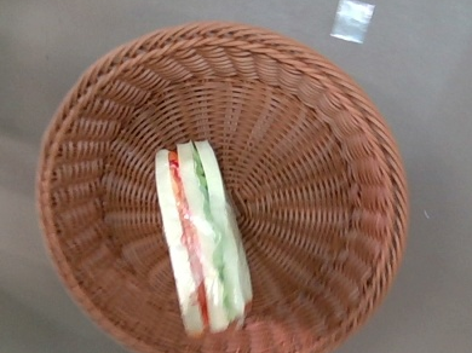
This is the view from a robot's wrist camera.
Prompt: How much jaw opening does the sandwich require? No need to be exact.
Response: Around 5 cm, I'd say.

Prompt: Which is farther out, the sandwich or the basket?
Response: The basket sits farther back.

